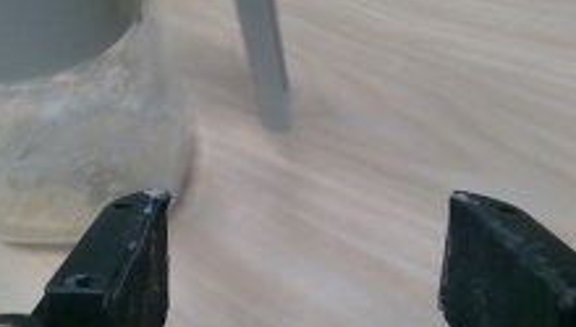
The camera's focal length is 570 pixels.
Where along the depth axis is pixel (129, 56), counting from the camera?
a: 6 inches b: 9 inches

a: 6 inches

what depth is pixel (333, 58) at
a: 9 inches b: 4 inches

a: 9 inches

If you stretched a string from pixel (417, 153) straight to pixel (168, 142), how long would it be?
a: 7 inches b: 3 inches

b: 3 inches

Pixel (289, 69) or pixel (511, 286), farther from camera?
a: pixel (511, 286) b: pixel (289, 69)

b: pixel (289, 69)

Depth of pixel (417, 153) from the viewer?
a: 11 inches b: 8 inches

b: 8 inches

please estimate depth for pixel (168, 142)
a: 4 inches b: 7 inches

b: 7 inches

